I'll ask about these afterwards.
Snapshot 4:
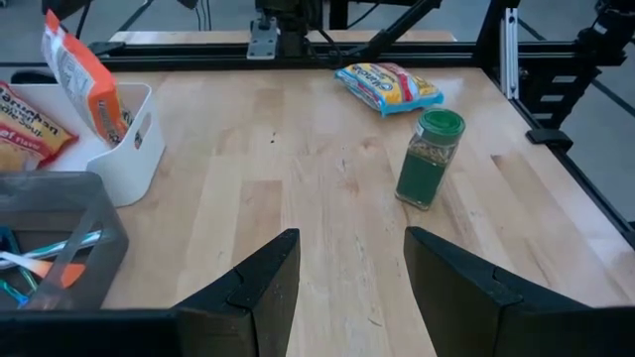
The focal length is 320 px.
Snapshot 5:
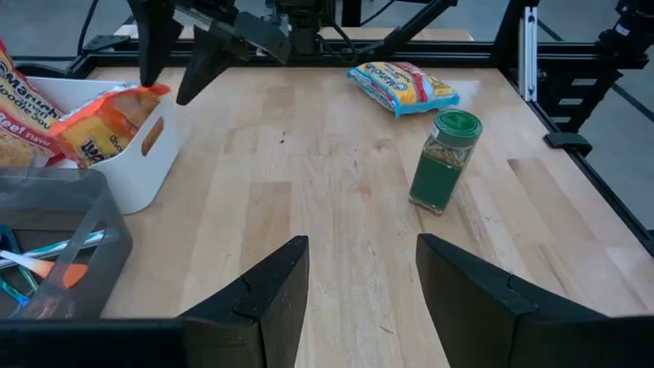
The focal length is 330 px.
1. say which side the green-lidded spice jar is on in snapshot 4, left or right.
right
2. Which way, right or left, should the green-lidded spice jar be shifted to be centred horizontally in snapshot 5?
left
